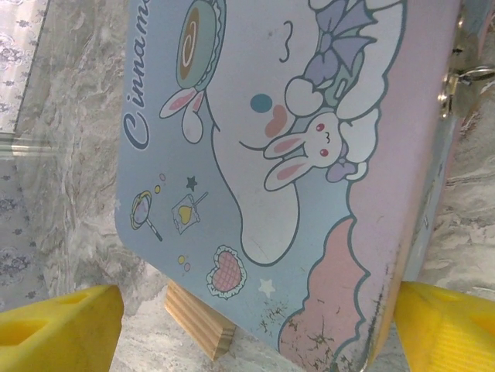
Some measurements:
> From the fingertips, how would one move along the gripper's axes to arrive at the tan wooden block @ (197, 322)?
left: 3.9 cm, then down: 10.1 cm, then forward: 7.8 cm
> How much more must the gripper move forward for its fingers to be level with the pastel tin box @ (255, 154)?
around 1.8 cm
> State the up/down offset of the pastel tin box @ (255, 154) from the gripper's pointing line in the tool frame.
up: 4.1 cm
